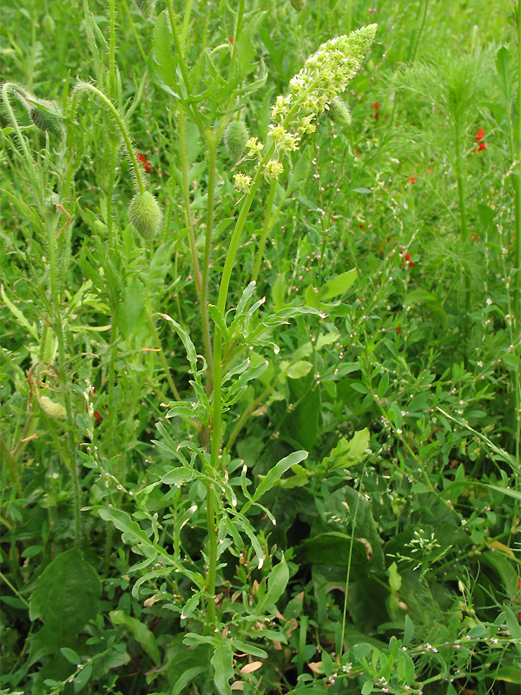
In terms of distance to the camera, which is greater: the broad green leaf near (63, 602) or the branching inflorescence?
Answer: The broad green leaf
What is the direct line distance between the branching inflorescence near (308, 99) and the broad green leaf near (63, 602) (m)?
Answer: 0.349 m
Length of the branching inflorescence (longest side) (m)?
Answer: 0.109 m
